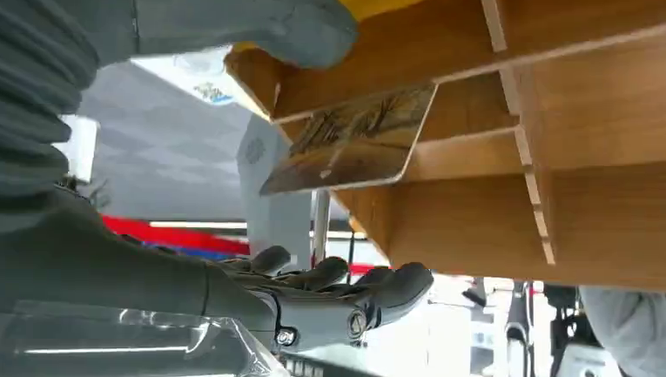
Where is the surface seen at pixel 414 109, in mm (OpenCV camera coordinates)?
(26, -26, 122)

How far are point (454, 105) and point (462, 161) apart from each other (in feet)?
0.279

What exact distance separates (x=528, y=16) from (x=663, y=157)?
0.402 feet

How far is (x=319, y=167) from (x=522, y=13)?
7.9cm

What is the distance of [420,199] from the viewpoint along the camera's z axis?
0.815 ft

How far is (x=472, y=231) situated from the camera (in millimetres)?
224

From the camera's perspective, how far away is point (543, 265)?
0.198 meters

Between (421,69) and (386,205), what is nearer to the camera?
(421,69)

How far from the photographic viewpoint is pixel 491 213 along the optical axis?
22.1cm

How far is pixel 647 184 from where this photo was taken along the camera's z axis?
0.184 m

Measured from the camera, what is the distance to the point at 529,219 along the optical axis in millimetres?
209

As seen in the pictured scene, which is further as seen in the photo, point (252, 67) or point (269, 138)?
point (269, 138)

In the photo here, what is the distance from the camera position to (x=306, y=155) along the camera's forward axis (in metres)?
0.133

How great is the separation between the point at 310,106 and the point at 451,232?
12.6 centimetres

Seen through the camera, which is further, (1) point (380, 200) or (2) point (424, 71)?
(1) point (380, 200)

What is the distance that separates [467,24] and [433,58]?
1.6 centimetres

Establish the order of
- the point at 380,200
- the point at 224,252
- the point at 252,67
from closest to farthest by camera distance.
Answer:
the point at 252,67, the point at 380,200, the point at 224,252

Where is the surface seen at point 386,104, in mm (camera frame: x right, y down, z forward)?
(19, -30, 135)

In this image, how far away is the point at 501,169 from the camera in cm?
22.1

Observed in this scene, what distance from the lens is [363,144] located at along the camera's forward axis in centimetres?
12.0

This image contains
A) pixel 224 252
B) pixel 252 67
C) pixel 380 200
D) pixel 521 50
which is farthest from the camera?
pixel 224 252

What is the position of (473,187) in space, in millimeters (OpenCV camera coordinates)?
(85, -1, 232)

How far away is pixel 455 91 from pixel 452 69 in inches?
0.96
